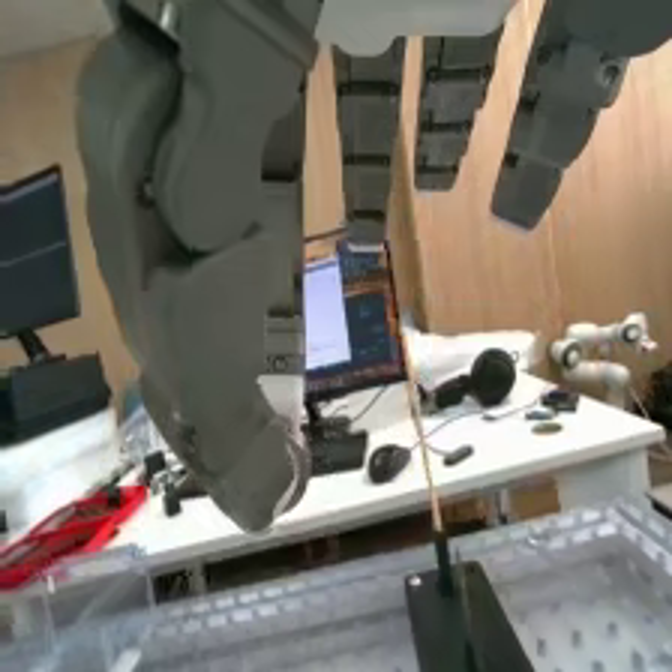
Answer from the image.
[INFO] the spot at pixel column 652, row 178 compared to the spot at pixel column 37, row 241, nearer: the spot at pixel column 37, row 241
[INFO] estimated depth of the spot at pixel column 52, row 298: 113 cm
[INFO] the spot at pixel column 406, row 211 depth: 269 cm
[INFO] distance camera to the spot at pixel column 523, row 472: 69 cm
